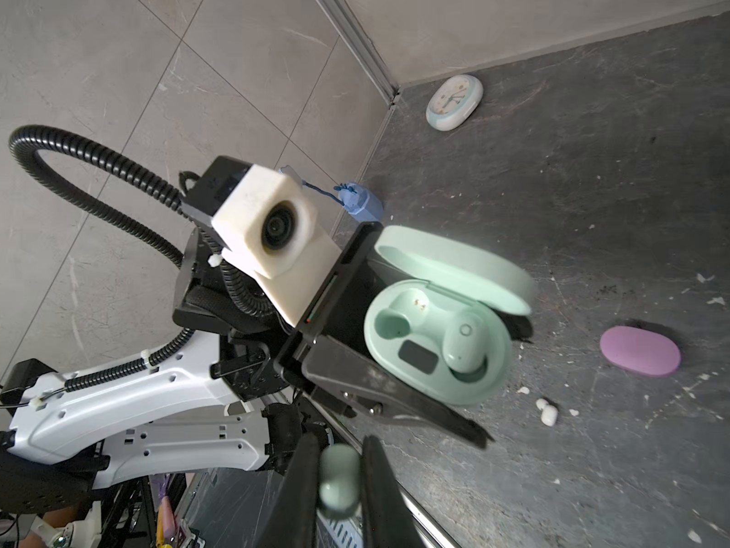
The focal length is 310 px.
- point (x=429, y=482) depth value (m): 0.42
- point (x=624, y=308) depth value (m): 0.37
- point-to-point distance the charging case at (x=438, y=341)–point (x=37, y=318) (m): 0.67
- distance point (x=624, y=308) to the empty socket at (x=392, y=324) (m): 0.37
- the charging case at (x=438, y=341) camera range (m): 0.12
